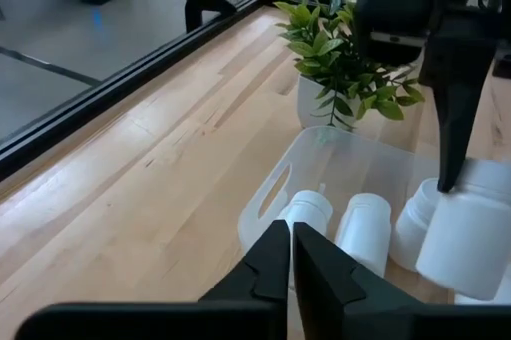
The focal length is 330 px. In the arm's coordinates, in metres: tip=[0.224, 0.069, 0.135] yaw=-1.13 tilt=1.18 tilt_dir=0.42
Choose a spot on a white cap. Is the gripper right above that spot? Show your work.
White cap: at (503, 179)
Where the gripper would land: below the picture
Gap right in the picture ≈ 0.111 m
Gap up in the picture ≈ 0.052 m
Picture right, in the arm's axes = (cos(yaw), sin(yaw)) = (cos(-1.13), sin(-1.13)) = (0.427, -0.904)
Picture up, in the arm's axes = (-sin(yaw), cos(yaw)) = (0.904, 0.427)
Move = gap right · picture right + gap up · picture up = 0.111 · (0.427, -0.904) + 0.052 · (0.904, 0.427) = (0.094, -0.078) m
Target = tip + move = (0.224, 0.069) + (0.094, -0.078) = (0.318, -0.009) m
Distance to move = √(0.094² + (-0.078)²) = 0.122 m
Lined up (within 0.02 m)? 0.122 ≥ 0.02, so no
